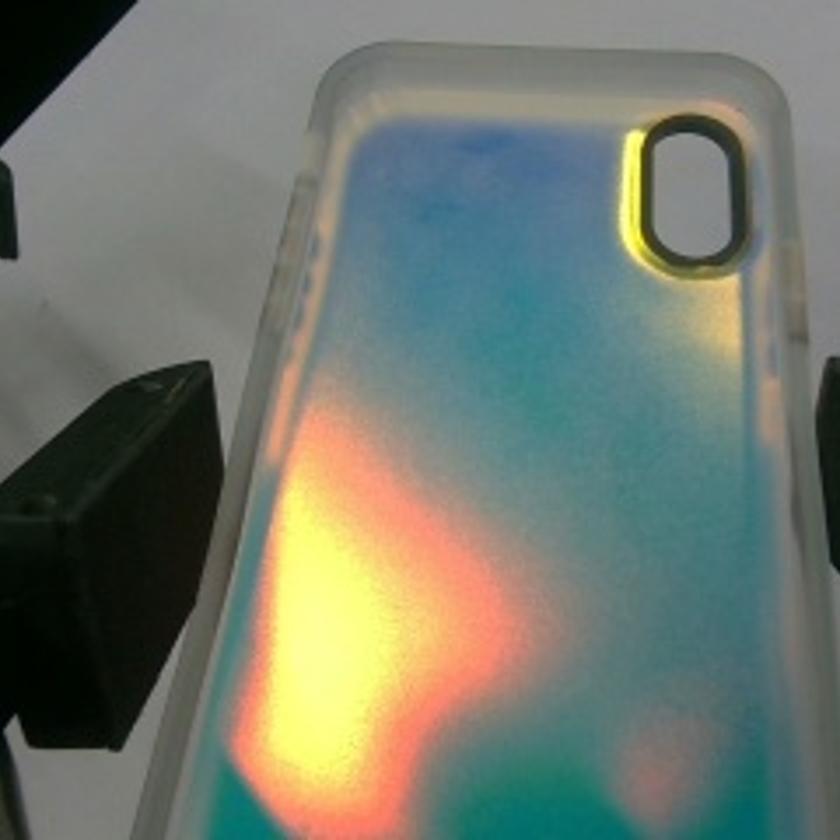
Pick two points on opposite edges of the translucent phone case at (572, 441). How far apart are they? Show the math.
True size: about 6.7 cm
Edge pixels: (236, 441), (813, 441)
Size in the image = 813 - 236 = 577 px
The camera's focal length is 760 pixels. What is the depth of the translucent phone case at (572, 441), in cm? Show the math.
Depth = focal length * true size / size in the image = 760 * 6.7 / 577 = 8.8 cm
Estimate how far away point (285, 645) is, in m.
0.08
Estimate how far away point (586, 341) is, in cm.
9.4
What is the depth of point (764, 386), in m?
0.09
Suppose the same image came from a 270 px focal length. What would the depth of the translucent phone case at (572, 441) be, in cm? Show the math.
Depth = focal length * true size / size in the image = 270 * 6.7 / 577 = 3.1 cm
